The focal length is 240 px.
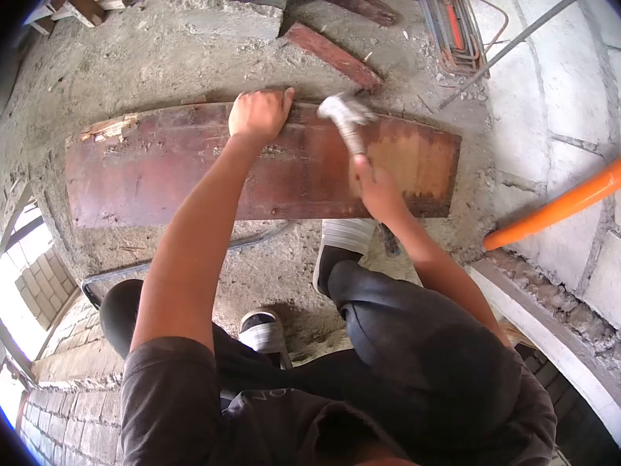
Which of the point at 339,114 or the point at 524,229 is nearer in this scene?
the point at 339,114

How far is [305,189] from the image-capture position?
1.481 feet

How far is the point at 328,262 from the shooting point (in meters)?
0.546

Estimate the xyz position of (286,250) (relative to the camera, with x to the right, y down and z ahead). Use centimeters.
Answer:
(-5.8, 4.1, 56.6)

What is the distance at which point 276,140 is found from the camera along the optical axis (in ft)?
1.338

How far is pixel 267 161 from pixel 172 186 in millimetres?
191

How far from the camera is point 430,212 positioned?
55.6 centimetres

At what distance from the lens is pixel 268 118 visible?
0.347 meters

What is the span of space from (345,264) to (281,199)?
17.2 centimetres

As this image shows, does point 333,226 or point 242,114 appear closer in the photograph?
point 242,114

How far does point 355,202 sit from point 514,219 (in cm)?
60.0

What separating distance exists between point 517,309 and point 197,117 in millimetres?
924

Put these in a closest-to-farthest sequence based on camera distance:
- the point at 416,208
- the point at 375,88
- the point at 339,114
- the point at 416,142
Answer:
the point at 339,114 < the point at 375,88 < the point at 416,142 < the point at 416,208

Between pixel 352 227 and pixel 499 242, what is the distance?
1.968 ft

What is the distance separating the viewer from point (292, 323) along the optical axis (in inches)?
26.16

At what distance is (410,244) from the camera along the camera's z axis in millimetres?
359

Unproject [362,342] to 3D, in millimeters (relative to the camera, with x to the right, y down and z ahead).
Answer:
(65, 140, 276)

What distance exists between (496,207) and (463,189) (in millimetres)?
189

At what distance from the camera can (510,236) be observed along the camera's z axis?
614mm

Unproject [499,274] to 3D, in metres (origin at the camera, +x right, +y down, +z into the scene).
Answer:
(0.607, 0.135, 0.582)

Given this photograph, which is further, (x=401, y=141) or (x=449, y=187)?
(x=449, y=187)

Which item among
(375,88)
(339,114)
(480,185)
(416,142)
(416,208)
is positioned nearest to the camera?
(339,114)

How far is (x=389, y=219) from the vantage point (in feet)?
1.192
